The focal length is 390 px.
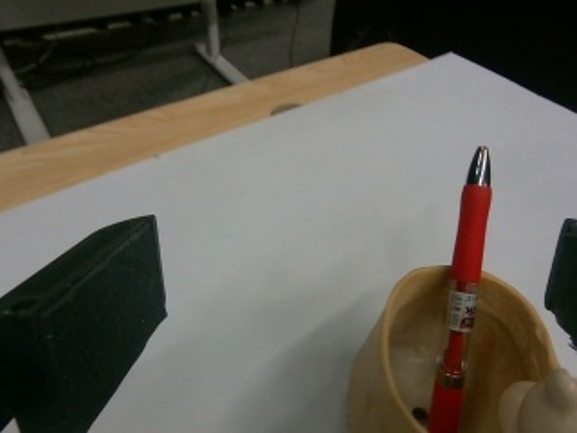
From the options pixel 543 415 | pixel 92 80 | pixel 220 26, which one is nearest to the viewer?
pixel 543 415

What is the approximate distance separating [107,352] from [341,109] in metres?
0.355

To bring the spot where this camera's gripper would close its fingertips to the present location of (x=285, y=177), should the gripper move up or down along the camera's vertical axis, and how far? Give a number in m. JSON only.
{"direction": "up", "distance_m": 0.038}

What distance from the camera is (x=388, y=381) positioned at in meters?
0.125

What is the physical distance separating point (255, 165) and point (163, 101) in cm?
140.4

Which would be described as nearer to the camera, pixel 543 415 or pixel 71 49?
pixel 543 415

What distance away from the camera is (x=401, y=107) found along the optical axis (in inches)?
15.76

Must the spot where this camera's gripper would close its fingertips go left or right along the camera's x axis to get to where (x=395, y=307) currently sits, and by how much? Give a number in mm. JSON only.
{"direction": "right", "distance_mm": 26}

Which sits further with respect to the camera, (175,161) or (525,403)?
(175,161)

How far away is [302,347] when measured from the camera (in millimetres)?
216

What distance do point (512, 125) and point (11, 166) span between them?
0.466 m

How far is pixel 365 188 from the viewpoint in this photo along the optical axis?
30.9 centimetres

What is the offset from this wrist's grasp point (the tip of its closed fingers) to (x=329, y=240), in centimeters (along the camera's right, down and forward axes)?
(1.0, 0.9, 15.7)

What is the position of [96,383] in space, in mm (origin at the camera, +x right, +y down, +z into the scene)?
(-33, 29, 69)

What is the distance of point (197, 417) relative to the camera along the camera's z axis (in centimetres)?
19.0

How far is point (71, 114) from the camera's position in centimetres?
149.3

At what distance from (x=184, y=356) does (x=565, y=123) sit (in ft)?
1.421

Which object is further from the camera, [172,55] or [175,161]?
[172,55]

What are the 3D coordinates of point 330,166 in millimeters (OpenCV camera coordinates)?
(36, -41, 326)

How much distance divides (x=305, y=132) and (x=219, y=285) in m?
0.177

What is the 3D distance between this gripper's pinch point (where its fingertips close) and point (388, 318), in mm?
48

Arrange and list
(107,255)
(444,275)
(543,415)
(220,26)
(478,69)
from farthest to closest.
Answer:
1. (220,26)
2. (478,69)
3. (444,275)
4. (543,415)
5. (107,255)

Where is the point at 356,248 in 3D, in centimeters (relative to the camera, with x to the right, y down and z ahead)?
(4.7, 2.2, 26.6)

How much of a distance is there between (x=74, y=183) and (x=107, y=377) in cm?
29.7

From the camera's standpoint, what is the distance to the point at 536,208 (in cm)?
30.3

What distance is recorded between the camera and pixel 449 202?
30.2 centimetres

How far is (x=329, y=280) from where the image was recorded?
0.810 ft
